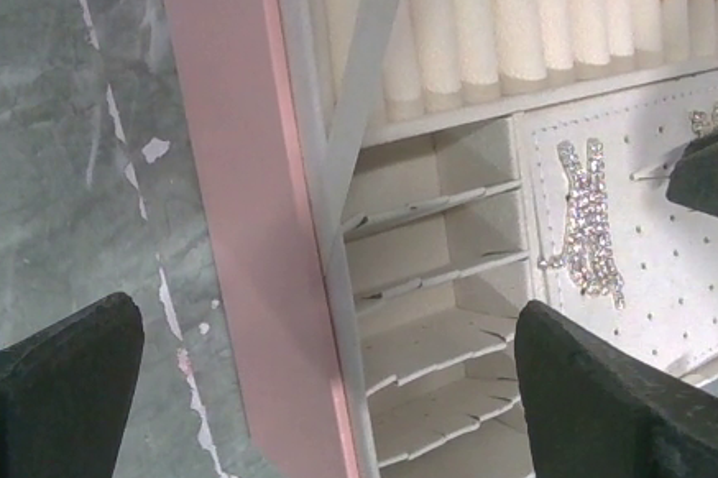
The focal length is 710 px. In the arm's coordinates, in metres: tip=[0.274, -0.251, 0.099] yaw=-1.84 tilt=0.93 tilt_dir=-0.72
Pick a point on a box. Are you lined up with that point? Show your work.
Box: pixel (359, 362)
Spot straight below the gripper: (287, 296)
Gap right in the picture ~ 0.013 m
Gap up in the picture ~ -0.014 m
Picture right, in the arm's axes = (cos(yaw), sin(yaw)) = (cos(-1.84), sin(-1.84)) = (-0.266, -0.964)
Picture up, in the arm's axes = (-sin(yaw), cos(yaw)) = (0.964, -0.266)
Move = gap right * picture right + gap up * picture up = 0.013 * (-0.266, -0.964) + (-0.014) * (0.964, -0.266) = (-0.017, -0.009) m
Goal = tip + move = (0.274, -0.251) + (-0.017, -0.009) = (0.257, -0.260) m
Distance to move = sqrt((-0.017)**2 + (-0.009)**2) = 0.019 m
Lined up (within 0.02 m)? 0.019 < 0.02, so yes
